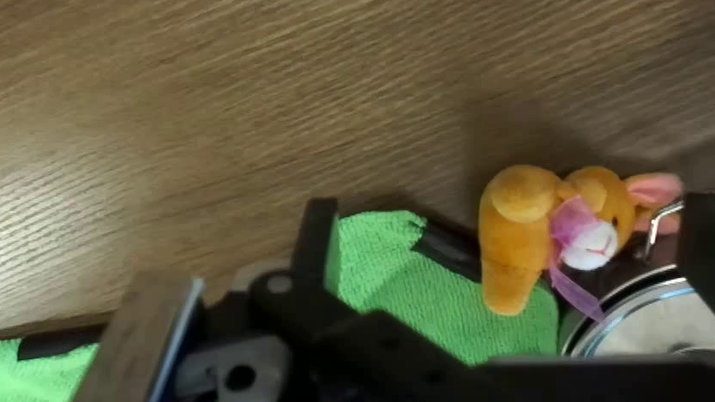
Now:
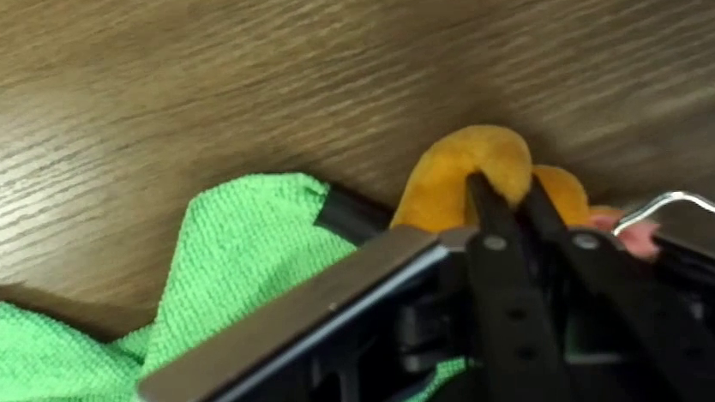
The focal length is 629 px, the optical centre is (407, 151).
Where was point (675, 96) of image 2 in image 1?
[671, 141]
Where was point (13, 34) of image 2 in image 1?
[161, 113]
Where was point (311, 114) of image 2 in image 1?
[388, 164]
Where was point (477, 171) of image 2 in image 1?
moved
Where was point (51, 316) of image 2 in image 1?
hidden
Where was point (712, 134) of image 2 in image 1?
[702, 169]
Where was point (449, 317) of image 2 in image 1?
on the gripper
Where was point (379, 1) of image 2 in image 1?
[442, 79]
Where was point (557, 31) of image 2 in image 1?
[578, 96]
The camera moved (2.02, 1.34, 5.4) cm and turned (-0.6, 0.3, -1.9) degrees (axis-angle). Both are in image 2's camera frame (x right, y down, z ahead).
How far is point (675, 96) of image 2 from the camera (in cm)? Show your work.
Match in image 1: (671, 141)
Lens distortion: small
Corrected for the turn = (671, 141) rotated by (0.6, -0.3, 1.9) degrees = (667, 143)
Shift in y = 143 - 96 = 47 px
Pixels from centre = 143 - 151 = -8 px
Depth = (focal length * move down - pixels from centre * move ahead) / shift = (629 * 1.34 - (-8) * 5.4) / 47 = (842.86 - (-43.2)) / 47 = 886.06 / 47 = 18.9 cm
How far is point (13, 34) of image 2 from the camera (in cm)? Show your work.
Match in image 1: (161, 113)
Lens distortion: small
Corrected for the turn = (161, 113) rotated by (0.6, -0.3, 1.9) degrees = (159, 98)
Shift in x = 159 - 13 = 146 px
Pixels from centre = 159 - 407 = -248 px
Depth = (focal length * move right - pixels from centre * move ahead) / shift = (629 * 2.02 - (-248) * 5.4) / 146 = (1270.58 - (-1339.2)) / 146 = 2609.78 / 146 = 17.9 cm
